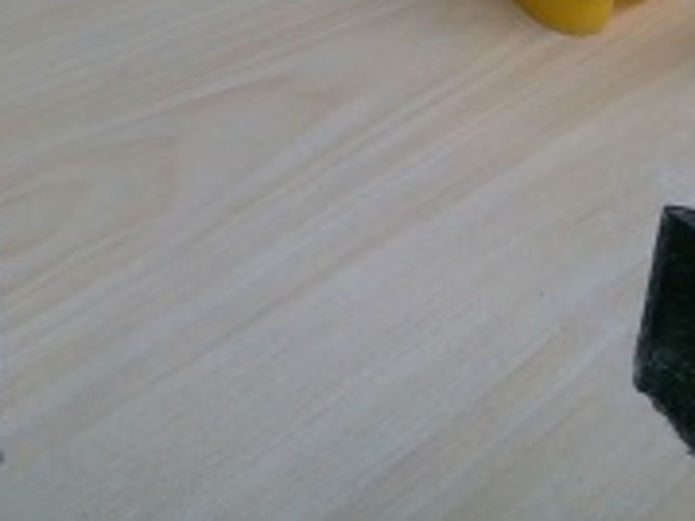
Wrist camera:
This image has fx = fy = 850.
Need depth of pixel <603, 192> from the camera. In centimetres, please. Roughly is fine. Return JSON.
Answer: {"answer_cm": 25}
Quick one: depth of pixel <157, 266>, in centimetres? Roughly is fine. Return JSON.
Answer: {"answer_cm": 21}
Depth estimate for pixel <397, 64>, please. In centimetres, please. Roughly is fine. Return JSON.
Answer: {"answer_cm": 28}
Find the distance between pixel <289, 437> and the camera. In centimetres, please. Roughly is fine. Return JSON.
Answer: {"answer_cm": 19}
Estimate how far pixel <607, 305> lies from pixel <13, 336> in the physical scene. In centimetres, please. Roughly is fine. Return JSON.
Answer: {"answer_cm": 15}
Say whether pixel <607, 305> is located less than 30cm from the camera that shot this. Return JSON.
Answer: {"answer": true}
